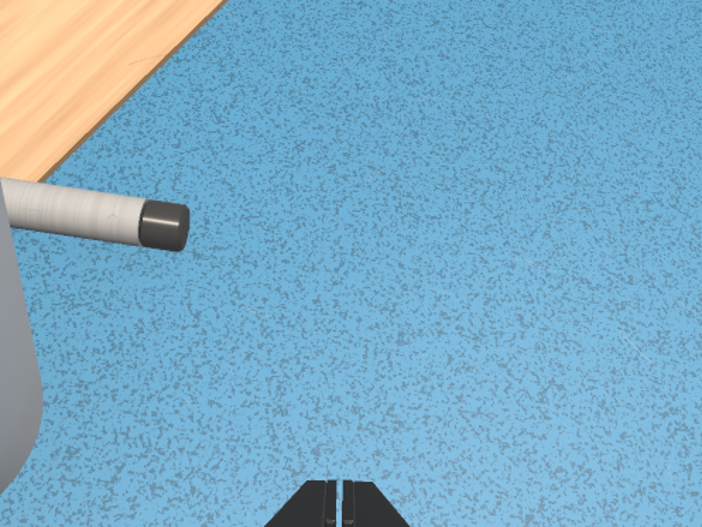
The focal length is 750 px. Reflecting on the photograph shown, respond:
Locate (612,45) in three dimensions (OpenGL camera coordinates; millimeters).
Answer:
(98, 82, -282)

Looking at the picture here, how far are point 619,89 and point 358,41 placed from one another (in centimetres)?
9.6

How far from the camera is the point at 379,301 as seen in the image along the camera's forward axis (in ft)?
0.708

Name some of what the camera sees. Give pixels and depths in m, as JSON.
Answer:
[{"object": "marker", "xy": [96, 215], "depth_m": 0.201}]

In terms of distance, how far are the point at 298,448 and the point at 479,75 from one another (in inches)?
5.83

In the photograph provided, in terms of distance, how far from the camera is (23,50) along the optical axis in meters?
0.243

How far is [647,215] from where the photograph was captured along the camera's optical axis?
24.4 cm

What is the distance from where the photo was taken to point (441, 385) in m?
0.205

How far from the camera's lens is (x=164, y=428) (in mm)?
190

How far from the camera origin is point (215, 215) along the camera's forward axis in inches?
8.80

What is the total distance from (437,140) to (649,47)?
0.328 ft

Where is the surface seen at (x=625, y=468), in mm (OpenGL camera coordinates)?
(73, -54, -200)

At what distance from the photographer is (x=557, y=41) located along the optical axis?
0.280 meters

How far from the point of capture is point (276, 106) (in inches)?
9.74
